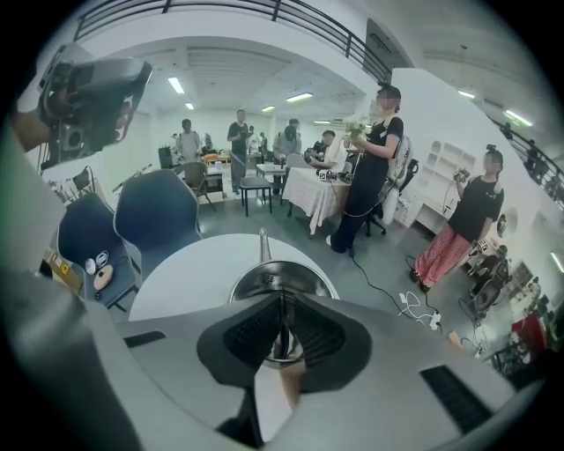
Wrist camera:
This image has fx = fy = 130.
Estimate the distance that separates pixel <189, 269> and pixel <305, 166>. Measure in meters.
Answer:
2.18
in the picture how much farther away pixel <322, 203> is than pixel <189, 282>
Measure in meters.
Answer:
1.00
Range to pixel <305, 166> in meters?
Answer:
2.08
please estimate depth for pixel <189, 269>
Measure in meters.
Answer:
0.34
Compare the depth of pixel <295, 213> and pixel <225, 228>. Which is farther?
Answer:
pixel <295, 213>
camera to pixel <320, 165> distance pls
Measure in meters.
Answer:
2.33
